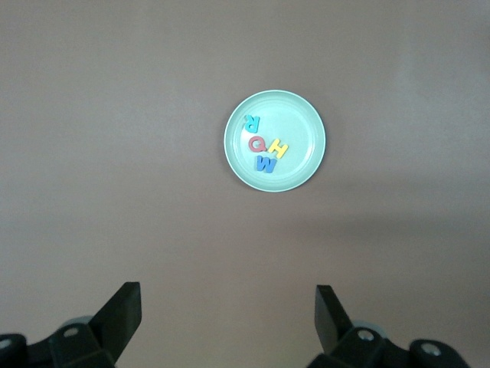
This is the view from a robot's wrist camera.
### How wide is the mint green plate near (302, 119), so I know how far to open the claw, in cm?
approximately 20cm

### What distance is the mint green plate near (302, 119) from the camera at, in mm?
approximately 592mm

